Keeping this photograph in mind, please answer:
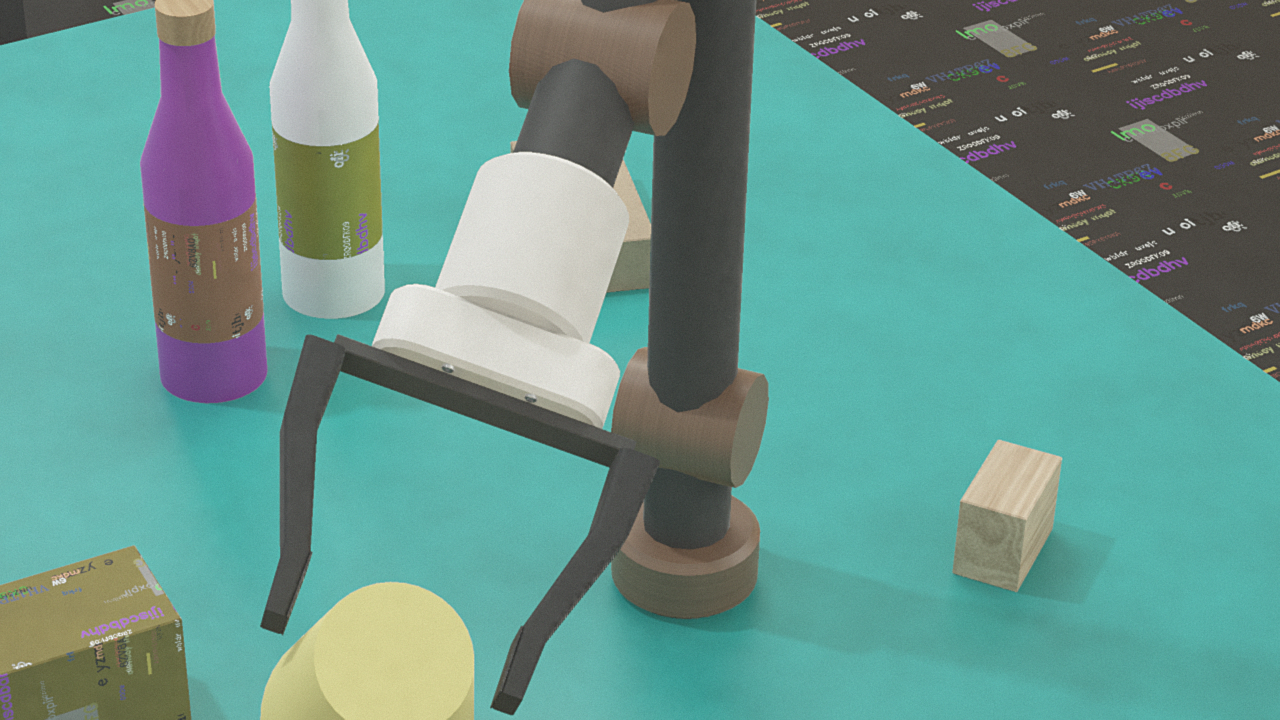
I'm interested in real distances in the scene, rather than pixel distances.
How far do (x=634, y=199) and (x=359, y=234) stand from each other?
175mm

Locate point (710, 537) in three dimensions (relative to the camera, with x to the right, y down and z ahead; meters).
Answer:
(0.035, 0.088, 1.356)

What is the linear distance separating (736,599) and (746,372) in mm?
121

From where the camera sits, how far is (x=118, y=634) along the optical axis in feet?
4.058

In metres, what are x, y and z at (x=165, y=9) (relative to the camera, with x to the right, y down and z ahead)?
(-0.243, -0.180, 1.401)

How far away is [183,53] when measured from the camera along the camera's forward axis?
1.407 meters

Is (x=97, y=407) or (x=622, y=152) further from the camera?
(x=97, y=407)

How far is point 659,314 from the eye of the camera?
4.227 feet

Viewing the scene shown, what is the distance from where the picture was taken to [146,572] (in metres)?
1.274

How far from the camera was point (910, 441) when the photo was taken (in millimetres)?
1497

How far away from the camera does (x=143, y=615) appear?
1.248 meters

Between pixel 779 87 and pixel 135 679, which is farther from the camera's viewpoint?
pixel 779 87

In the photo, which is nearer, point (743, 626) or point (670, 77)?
point (670, 77)

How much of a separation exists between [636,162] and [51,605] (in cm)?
60.7

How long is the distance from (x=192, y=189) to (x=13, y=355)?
186 mm

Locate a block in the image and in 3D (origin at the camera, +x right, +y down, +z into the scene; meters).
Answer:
(1006, 515), at (0.183, 0.078, 1.367)

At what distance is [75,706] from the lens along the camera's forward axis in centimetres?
124.3

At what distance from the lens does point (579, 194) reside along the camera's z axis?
3.534 ft
